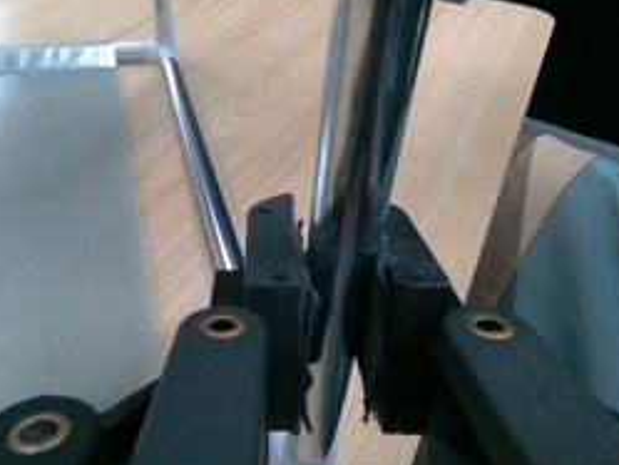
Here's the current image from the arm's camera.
Depth estimate for the thin chrome rack leg at pixel x=356, y=175, please.
=> 77mm
Please estimate how far the thin chrome rack leg at pixel x=356, y=175 lies from the surface at x=13, y=418.
=> 53mm
how far away is the surface at x=41, y=262 from the surface at x=48, y=105
=> 114mm
The surface at x=441, y=366 or the surface at x=48, y=105: which one is farther away from the camera?
=> The surface at x=48, y=105
Where along the depth axis is the surface at x=309, y=346, counting from the camera?
=> 91mm
What distance is there between the surface at x=543, y=38 and the surface at x=309, y=346?
=> 390mm
Find the depth of the surface at x=543, y=38.
=> 404mm
